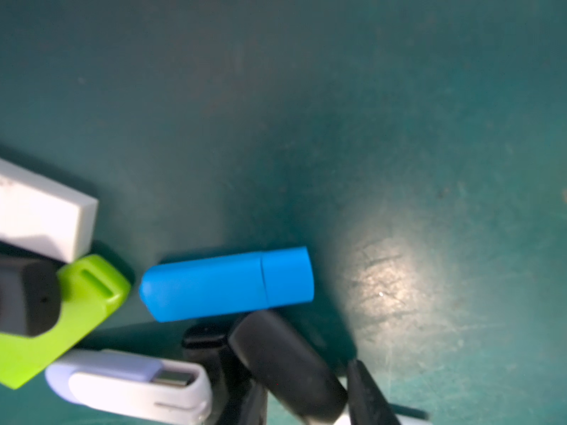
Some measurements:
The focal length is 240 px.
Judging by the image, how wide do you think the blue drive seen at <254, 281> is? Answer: 1.7 cm.
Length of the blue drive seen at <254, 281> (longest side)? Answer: 5.4 cm.
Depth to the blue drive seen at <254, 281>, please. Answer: 7.2 cm.
